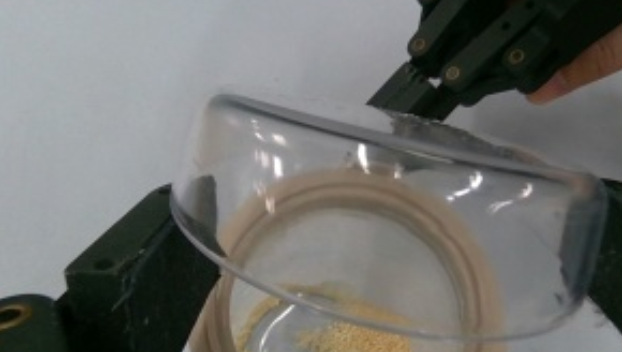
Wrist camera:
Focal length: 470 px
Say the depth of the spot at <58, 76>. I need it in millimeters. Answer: Its depth is about 271 mm.
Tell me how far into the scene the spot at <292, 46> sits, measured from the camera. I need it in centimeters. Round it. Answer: Around 30 cm.
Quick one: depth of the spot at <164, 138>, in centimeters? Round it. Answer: The camera is 25 cm from the spot at <164, 138>.
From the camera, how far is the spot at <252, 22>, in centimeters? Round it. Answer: Approximately 30 cm.
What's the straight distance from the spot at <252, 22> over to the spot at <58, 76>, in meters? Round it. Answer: About 0.12 m apart.
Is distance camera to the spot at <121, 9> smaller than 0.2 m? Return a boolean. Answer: False
